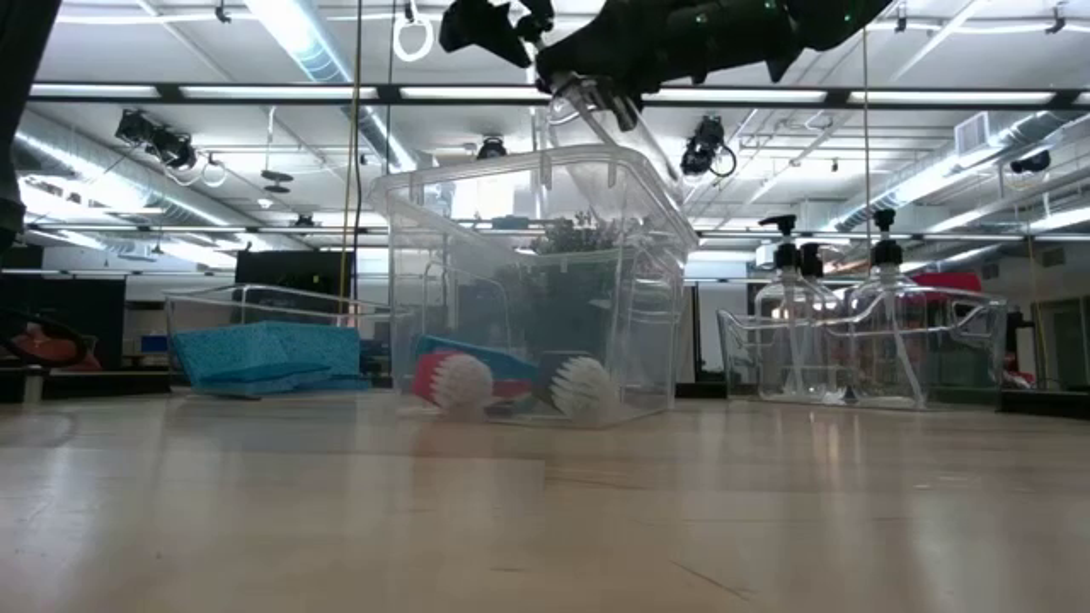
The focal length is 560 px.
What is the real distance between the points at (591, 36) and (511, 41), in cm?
8.5
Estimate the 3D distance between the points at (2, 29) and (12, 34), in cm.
0.6
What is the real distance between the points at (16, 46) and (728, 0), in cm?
53.6
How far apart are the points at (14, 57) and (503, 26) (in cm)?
36.7
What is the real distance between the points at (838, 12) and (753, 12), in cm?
6.4
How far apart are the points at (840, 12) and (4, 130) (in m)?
0.64
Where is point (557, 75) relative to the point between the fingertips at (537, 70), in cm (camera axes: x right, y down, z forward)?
1.8, -0.2, 1.5
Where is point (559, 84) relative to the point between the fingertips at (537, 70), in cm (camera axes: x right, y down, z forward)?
1.9, 0.6, 1.3
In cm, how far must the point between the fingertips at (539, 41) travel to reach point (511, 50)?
3.4
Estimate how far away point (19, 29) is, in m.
0.40
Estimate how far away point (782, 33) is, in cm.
45.9
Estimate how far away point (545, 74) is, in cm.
49.3
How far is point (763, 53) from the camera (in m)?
0.47
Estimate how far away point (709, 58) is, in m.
0.46
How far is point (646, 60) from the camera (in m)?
0.49
